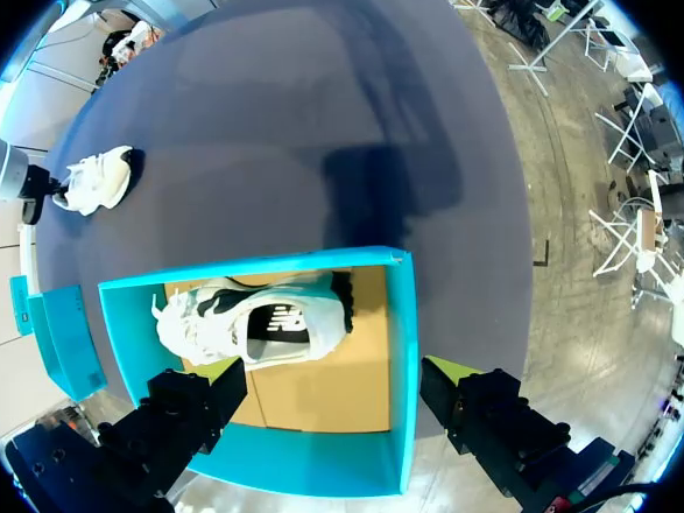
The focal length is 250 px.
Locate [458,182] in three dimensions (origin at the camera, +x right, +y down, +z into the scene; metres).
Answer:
(0.159, -0.102, 0.300)

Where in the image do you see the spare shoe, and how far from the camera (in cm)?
(255, 324), 27.9 cm

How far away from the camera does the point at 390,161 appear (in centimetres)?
30.5

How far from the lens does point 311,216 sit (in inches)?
12.48

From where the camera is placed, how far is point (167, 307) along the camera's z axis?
0.269 meters

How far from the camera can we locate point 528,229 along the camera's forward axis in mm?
295

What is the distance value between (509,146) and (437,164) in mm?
140

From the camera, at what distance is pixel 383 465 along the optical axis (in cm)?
24.6

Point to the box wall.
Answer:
(401,367)

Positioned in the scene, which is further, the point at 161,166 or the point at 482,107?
the point at 161,166

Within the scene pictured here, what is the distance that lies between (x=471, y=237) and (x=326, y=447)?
0.376m

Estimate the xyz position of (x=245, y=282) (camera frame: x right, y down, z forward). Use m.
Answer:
(-0.134, 0.036, 0.323)

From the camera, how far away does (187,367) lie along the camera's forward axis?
34.6cm

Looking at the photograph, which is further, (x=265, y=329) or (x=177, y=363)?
(x=177, y=363)

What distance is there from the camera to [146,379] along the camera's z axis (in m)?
0.250

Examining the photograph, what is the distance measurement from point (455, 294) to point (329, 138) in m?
0.272

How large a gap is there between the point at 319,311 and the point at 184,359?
0.315m

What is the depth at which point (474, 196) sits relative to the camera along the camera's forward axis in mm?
299

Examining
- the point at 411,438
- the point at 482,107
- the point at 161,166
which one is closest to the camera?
the point at 411,438
